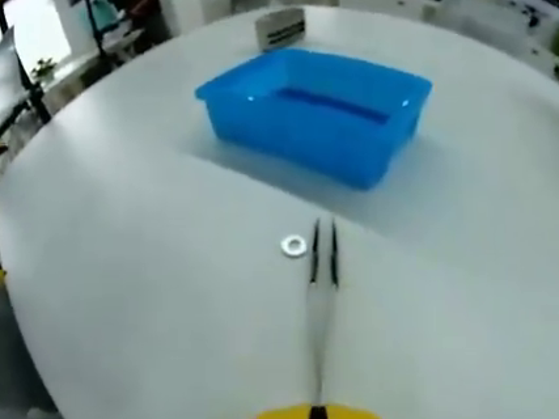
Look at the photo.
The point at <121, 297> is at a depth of 16.3 centimeters.
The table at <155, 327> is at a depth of 14.6 centimeters.
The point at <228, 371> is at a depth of 12.5 centimeters.
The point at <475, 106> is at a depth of 27.8 centimeters.
